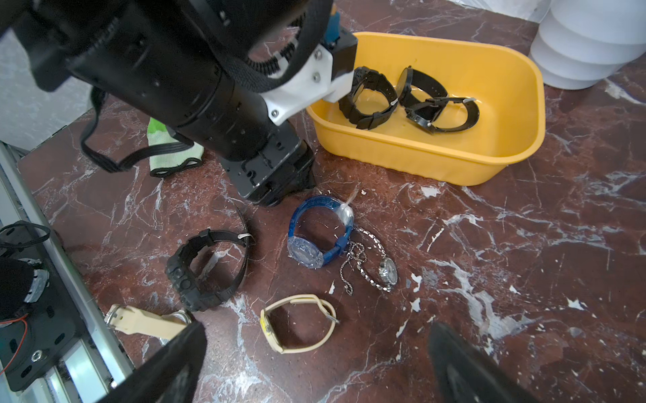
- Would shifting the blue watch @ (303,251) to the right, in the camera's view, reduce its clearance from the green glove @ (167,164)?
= no
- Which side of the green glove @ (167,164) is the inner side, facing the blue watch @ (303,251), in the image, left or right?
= right
